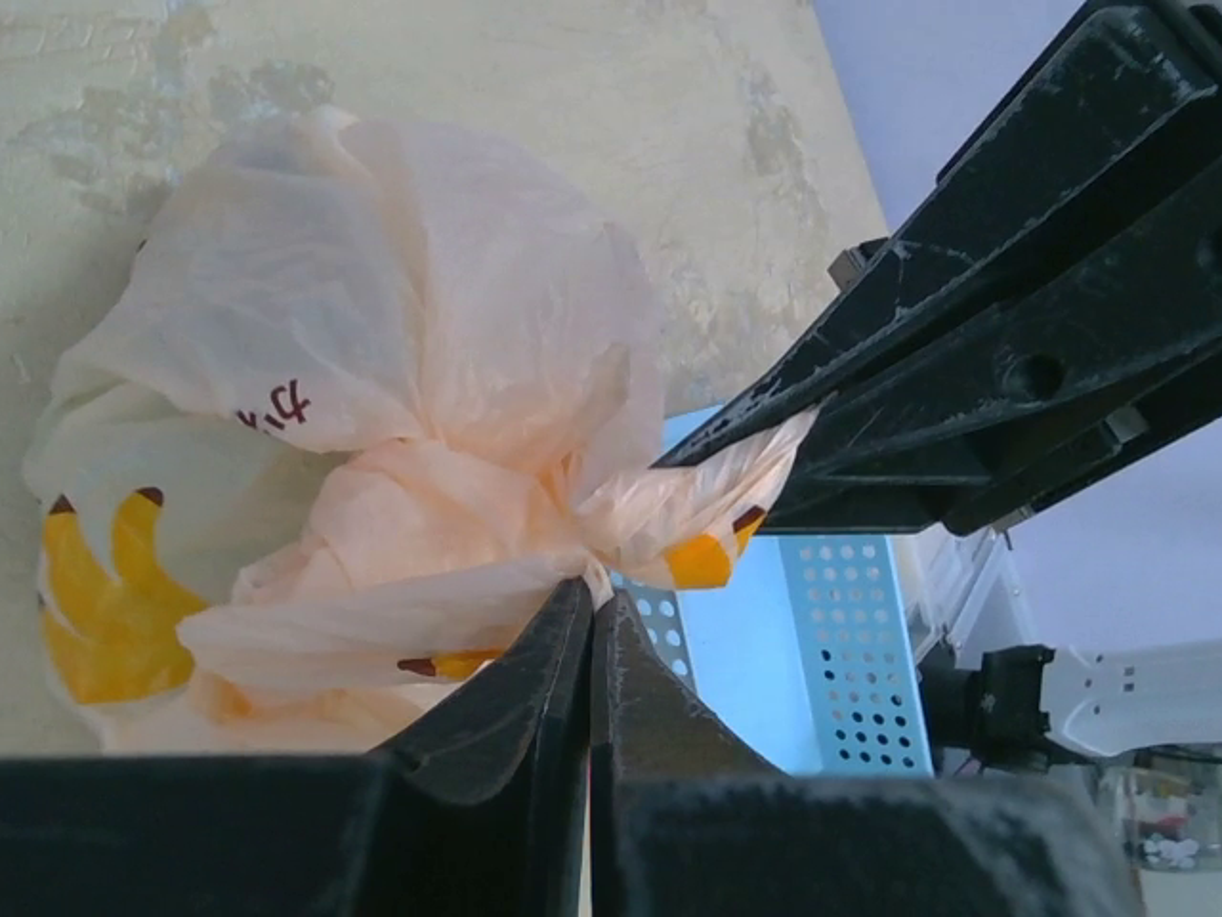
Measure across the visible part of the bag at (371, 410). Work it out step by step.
Real span ≈ 16.6 cm
Opposite edges: (41, 564), (649, 282)
Apparent span = √((649 - 41)² + (564 - 282)²) = 670 px
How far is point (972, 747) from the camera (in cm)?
61.2
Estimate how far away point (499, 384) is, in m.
0.189
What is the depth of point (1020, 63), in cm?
65.7
